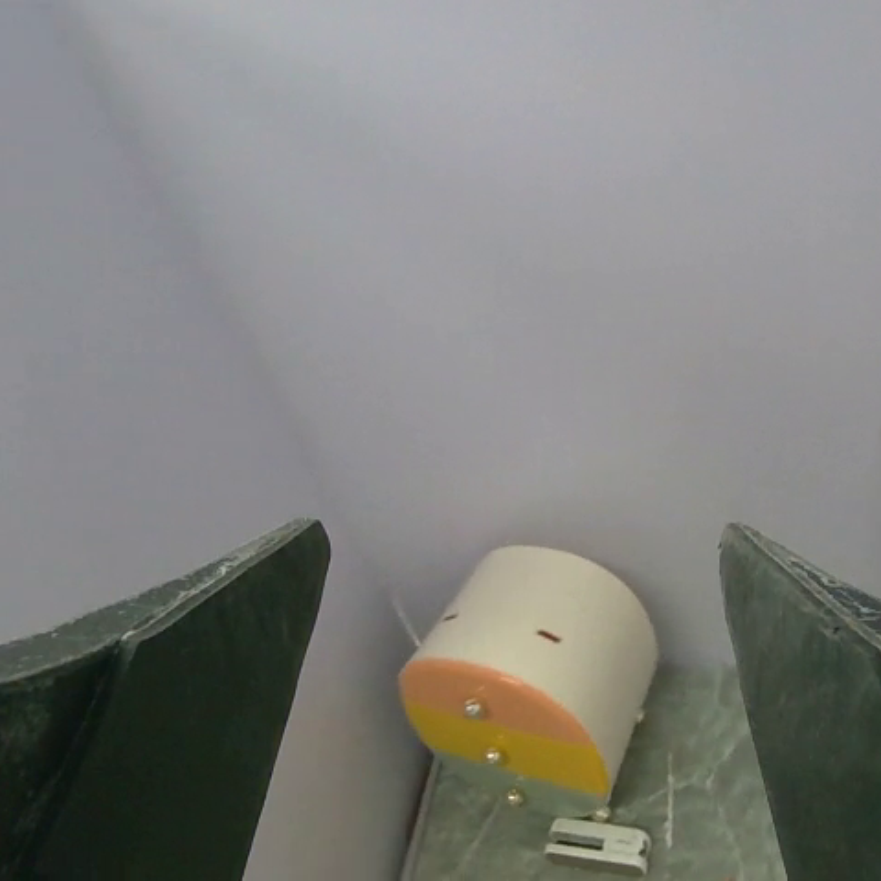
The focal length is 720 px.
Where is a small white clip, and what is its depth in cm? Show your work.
Position in the image: (579, 843)
Edge pixels: (550, 839), (648, 854)
Span in the image = √((648 - 550)² + (854 - 839)²) = 99 px
Physical span ≈ 10.3 cm
Distance = focal length × physical span / span in the image = 720 × 10.3 / 99 = 74.9 cm
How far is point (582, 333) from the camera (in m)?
0.666
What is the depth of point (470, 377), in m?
0.709
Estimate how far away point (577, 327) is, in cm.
66.3
